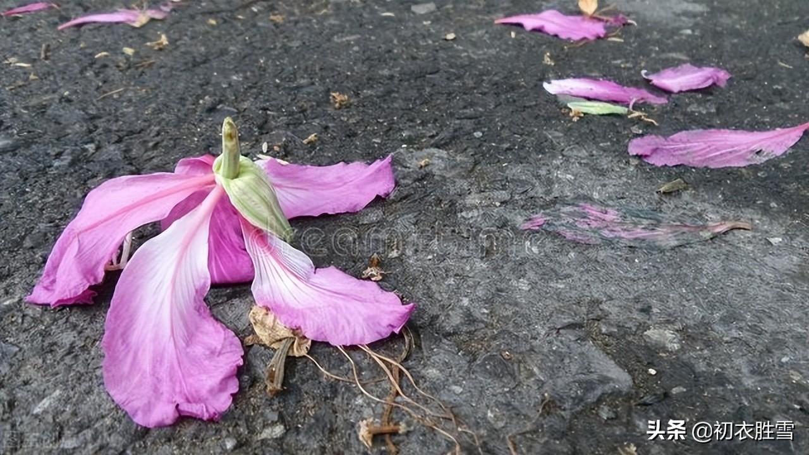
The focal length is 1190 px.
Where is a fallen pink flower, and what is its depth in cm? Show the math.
Pixel: (201, 254)
Edge pixels: (30, 299), (389, 189)
Size in pixels = sqrt((389 - 30)^2 + (299 - 189)^2) = 375 px
Actual size ≈ 9.1 cm
Depth = focal length * actual size / size in pixels = 1190 * 9.1 / 375 = 28.9 cm
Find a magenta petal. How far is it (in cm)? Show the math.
Pixel: (170, 330)
Edge pixels: (165, 424), (175, 222)
Size in pixels = sqrt((175 - 165)^2 + (424 - 222)^2) = 202 px
Actual size ≈ 4.7 cm
Depth = focal length * actual size / size in pixels = 1190 * 4.7 / 202 = 27.7 cm
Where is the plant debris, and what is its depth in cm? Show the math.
Pixel: (626, 227)
Edge pixels: (528, 220), (751, 228)
Size in pixels = sqrt((751 - 528)^2 + (228 - 220)^2) = 223 px
Actual size ≈ 6.3 cm
Depth = focal length * actual size / size in pixels = 1190 * 6.3 / 223 = 33.6 cm
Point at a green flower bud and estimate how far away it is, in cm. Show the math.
Pixel: (249, 186)
Edge pixels: (222, 127), (285, 241)
Size in pixels = sqrt((285 - 222)^2 + (241 - 127)^2) = 130 px
Actual size ≈ 3.2 cm
Depth = focal length * actual size / size in pixels = 1190 * 3.2 / 130 = 29.3 cm
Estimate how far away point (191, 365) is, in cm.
27.2
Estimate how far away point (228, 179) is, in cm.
29.3
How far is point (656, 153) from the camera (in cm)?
37.0
